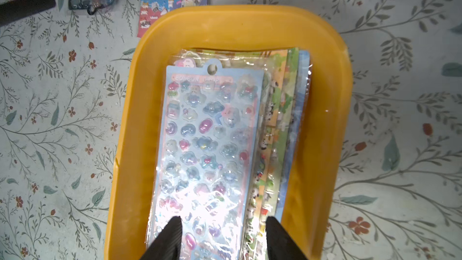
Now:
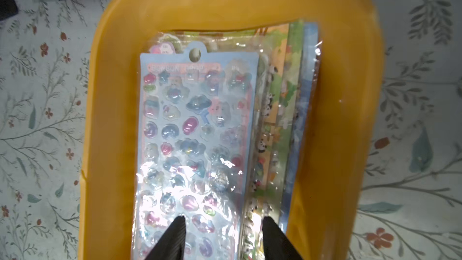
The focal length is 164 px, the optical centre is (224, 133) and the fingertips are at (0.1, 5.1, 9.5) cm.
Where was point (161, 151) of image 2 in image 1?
[179, 146]
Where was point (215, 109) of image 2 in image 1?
[227, 113]
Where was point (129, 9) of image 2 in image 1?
[163, 31]
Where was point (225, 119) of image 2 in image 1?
[235, 121]
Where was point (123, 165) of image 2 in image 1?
[145, 158]
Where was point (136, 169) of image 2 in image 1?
[157, 162]
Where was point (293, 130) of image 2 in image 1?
[289, 132]
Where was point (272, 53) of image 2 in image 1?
[274, 71]
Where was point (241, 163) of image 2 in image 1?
[247, 157]
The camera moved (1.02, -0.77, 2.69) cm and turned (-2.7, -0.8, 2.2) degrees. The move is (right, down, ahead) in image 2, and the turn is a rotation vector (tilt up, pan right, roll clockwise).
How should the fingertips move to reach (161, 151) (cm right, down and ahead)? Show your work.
Match in image 1: (179, 146)
Lens distortion: small
Corrected for the turn = (179, 146) rotated by (2.7, 0.8, -2.2) degrees = (182, 140)
Shift in x = 182 - 161 = 21 px
Pixels from centre = 182 - 224 = -42 px
Depth = (focal length * move right - pixels from centre * move ahead) / shift = (164 * 1.02 - (-42) * 2.69) / 21 = (167.28 - (-112.98)) / 21 = 280.26 / 21 = 13.3 cm
Right of the camera = (x - centre x) * depth / focal length = (161 - 224) * 13.3 / 164 = -5.1 cm
Down from the camera = (y - centre y) * depth / focal length = (151 - 133) * 13.3 / 164 = 1.5 cm
From the fingertips = (right, down, depth) - fingertips = (-5.1, 1.5, 13.3) - (0.1, 5.1, 9.5) = (-5.2, -3.6, 3.8) cm
If I closed now, would that point be between the fingertips? no
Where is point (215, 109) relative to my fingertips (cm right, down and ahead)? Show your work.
Match in image 1: (227, 113)
Lens distortion: small, but non-square pixels can throw off triangulation
Depth by eye ~ 11.1 cm
Right of the camera ~ -0.7 cm
Down from the camera ~ -1.5 cm
From the fingertips = (right, down, depth) - fingertips = (-0.7, -1.5, 11.1) - (0.1, 5.1, 9.5) = (-0.8, -6.6, 1.6) cm
If I closed now, would that point be between the fingertips? no
